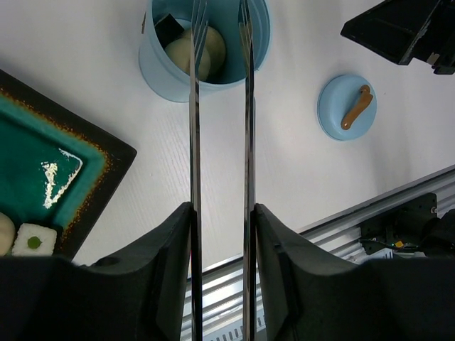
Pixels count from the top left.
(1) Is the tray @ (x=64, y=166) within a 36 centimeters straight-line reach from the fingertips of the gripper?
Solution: Yep
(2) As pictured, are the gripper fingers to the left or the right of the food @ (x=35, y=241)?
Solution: Right
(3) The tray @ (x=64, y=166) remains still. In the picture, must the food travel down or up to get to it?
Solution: Up
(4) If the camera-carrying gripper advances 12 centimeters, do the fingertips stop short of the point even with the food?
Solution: Nope
